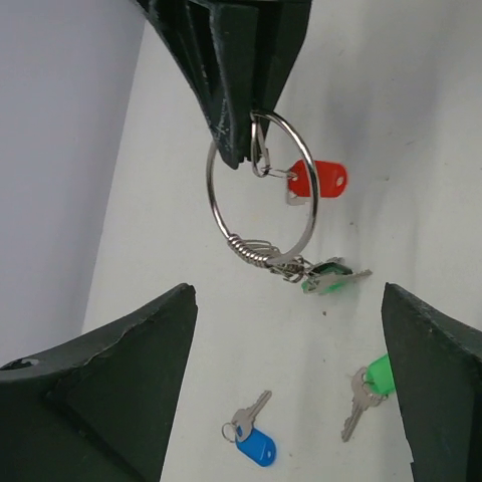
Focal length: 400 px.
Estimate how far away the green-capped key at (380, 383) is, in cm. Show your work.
True size ≈ 2.2 cm
Opposite edges: (375, 361), (383, 395)
Size in the image = √((383 − 375)² + (395 − 361)²) = 35 px
Depth = focal length × true size / size in the image = 400 × 2.2 / 35 = 25.1 cm
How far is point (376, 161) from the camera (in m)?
0.304
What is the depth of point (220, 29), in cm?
15.8
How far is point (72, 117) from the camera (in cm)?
64.3
